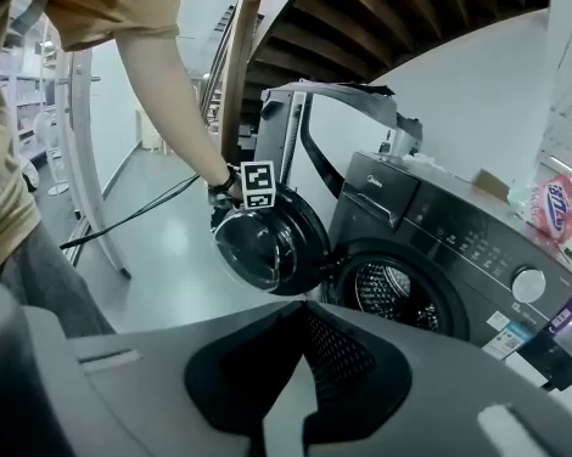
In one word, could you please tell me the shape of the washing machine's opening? Round
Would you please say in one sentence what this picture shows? A person's arm reaches to the open round door of a dark front-loading washing machine, with a wooden staircase overhead and the gripper in the foreground.
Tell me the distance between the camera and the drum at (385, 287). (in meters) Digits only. 0.602
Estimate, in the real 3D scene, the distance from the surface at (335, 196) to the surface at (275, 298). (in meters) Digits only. 0.677
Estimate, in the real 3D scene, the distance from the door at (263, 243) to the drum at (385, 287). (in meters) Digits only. 0.460
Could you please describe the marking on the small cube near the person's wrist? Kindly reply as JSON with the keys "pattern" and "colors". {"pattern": "blocky square marker", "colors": ["black", "white"]}
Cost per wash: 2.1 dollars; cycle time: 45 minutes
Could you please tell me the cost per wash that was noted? 2.1 dollars
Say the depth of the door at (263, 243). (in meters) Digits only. 0.581
